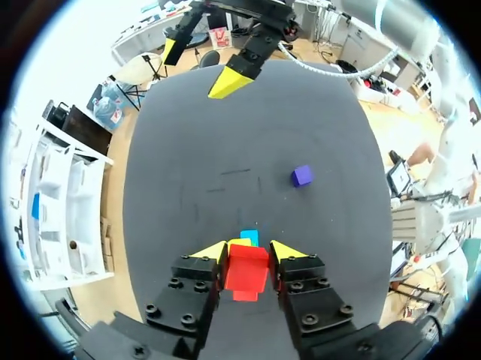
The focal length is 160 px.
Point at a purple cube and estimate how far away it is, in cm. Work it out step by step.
Pixel: (303, 176)
Edges: (292, 179), (311, 172)
Size in pixels = sqrt((311 - 292)^2 + (179 - 172)^2) = 20 px
Physical size ≈ 3.8 cm
Distance from the camera = focal length * physical size / size in pixels = 160 * 3.8 / 20 = 30.4 cm
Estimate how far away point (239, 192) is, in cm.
30.7
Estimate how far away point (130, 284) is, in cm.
87.3
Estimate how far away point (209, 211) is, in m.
0.30
